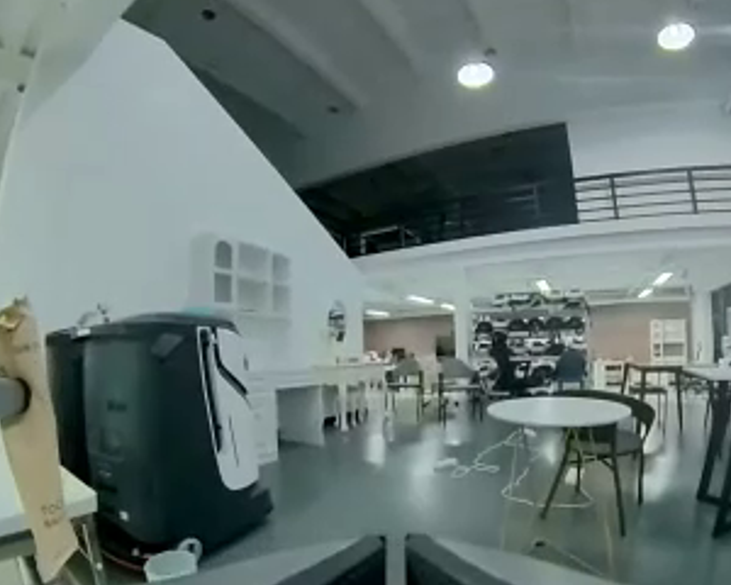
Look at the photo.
**what depth is pixel (486, 332) at
In feet, please. Number only.**
20.1

**what depth is pixel (366, 478) at
In feet, please. Number only.**
7.6

**what depth is pixel (332, 379) at
In feet, please. Number only.**
12.3

**what depth is pixel (539, 225) at
In feet, please. Number only.**
20.0

**what depth is pixel (427, 439) at
In feet, please. Number only.**
11.0

**what depth is pixel (559, 125) at
In feet, please. Number only.**
19.7

